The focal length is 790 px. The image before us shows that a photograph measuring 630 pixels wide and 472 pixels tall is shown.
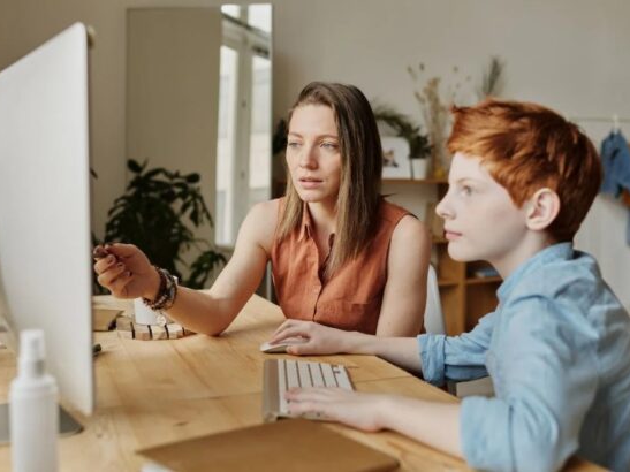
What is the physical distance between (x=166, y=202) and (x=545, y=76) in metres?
2.90

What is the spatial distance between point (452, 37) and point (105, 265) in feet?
13.8

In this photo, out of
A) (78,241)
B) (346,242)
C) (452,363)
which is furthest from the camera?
(346,242)

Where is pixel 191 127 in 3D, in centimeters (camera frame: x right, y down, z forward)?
(-70, -62, 451)

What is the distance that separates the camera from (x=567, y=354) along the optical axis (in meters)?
0.93

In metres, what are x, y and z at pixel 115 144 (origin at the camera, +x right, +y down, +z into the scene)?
(-1.14, -0.53, 4.54)

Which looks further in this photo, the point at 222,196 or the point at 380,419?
the point at 222,196

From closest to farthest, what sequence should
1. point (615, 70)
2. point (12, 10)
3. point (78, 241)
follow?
point (78, 241) < point (12, 10) < point (615, 70)

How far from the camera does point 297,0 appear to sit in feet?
15.9

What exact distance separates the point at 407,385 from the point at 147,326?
2.10 ft

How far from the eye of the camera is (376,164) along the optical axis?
1883mm

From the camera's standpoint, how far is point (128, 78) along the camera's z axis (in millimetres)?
4510

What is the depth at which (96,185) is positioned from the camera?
4486mm

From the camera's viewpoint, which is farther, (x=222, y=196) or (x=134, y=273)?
(x=222, y=196)

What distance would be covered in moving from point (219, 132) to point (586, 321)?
12.1 feet

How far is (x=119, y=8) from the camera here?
14.8 ft

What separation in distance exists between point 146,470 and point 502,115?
0.67 m

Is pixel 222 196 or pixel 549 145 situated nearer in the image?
pixel 549 145

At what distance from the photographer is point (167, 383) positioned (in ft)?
4.19

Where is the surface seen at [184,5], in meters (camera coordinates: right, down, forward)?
(-0.75, -1.33, 4.57)

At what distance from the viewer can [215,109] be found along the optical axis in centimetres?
451

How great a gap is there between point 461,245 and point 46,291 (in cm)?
58

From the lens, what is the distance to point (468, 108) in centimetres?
120
